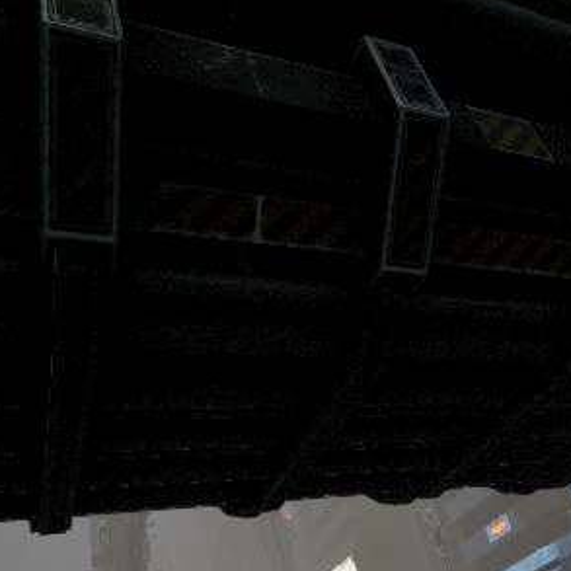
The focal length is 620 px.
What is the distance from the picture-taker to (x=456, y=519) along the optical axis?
134 ft

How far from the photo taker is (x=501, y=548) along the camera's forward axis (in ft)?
122

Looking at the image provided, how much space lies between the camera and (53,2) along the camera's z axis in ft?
7.52

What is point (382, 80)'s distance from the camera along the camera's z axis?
2.87 meters

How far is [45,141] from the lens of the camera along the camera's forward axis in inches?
86.8

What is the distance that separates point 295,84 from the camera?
2.79 metres
